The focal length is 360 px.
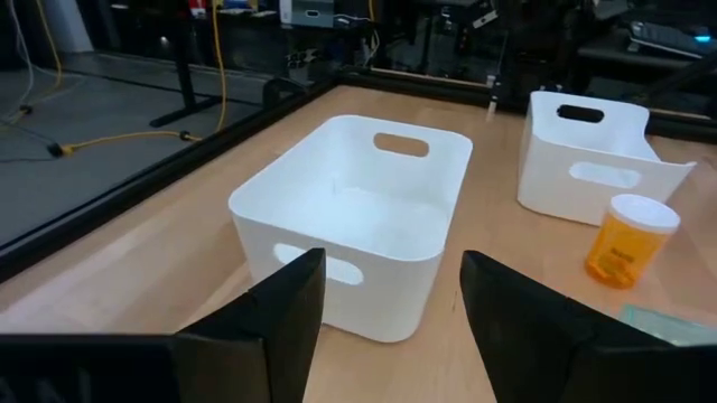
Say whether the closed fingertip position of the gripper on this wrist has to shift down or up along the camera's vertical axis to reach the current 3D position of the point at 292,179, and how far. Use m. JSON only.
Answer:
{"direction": "up", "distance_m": 0.040}

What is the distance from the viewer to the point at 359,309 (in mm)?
228

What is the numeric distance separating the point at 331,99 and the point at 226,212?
39.6 centimetres

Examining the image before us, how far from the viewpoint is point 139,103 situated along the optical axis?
3.001 m

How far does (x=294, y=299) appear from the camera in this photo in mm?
72

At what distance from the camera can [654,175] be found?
0.322 meters

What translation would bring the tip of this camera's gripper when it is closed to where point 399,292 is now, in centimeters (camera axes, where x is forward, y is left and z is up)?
(9.9, -1.2, -3.1)

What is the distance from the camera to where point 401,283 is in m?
0.203

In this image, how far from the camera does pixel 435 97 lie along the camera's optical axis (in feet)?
2.372

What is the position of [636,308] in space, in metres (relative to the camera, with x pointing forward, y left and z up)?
(0.275, -0.211, -0.079)

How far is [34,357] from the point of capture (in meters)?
0.035

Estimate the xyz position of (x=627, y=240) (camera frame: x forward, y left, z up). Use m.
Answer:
(0.275, -0.204, -0.027)

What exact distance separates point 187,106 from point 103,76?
4.938 ft

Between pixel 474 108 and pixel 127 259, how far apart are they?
1.990 feet

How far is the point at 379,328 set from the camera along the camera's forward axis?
233 mm

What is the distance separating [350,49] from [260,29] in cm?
52.8

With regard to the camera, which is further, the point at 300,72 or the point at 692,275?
the point at 300,72

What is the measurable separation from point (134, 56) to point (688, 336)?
17.016ft

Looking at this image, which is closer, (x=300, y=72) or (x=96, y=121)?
(x=300, y=72)

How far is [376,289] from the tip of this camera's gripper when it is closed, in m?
0.105

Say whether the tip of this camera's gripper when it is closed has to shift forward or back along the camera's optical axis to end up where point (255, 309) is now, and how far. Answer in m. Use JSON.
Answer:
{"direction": "back", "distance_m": 0.042}

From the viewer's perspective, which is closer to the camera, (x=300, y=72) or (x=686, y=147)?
(x=686, y=147)

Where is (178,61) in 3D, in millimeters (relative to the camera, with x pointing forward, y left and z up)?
(2597, 1321, 1041)

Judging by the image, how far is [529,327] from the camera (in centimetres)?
6.9

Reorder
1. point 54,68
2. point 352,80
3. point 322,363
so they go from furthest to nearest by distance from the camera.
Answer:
point 54,68 > point 352,80 > point 322,363

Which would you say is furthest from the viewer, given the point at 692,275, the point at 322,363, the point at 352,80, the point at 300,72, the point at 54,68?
the point at 54,68

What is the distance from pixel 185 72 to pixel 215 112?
360 millimetres
